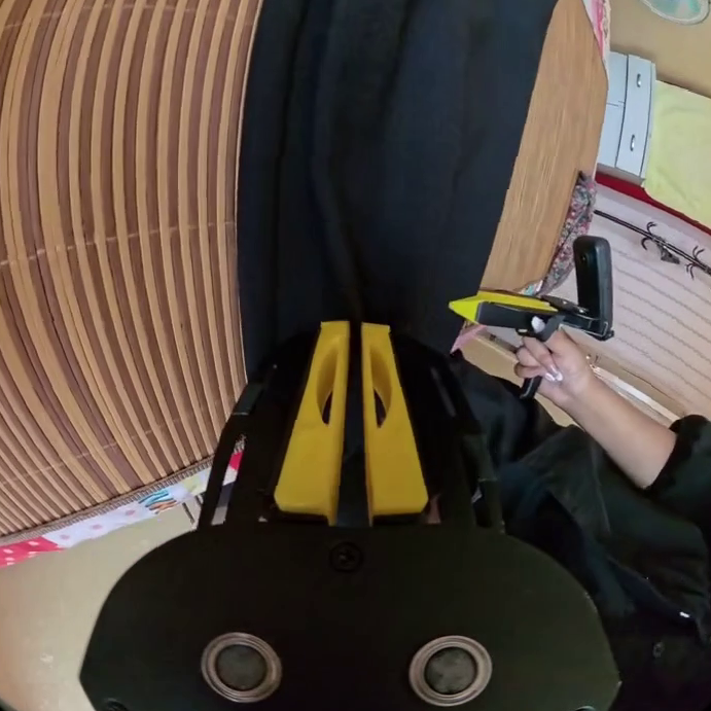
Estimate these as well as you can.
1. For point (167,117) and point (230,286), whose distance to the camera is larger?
Point (230,286).
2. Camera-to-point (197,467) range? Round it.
8 inches.
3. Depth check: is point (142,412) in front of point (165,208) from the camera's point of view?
No.
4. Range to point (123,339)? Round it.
5 inches.
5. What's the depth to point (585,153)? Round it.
25 inches.
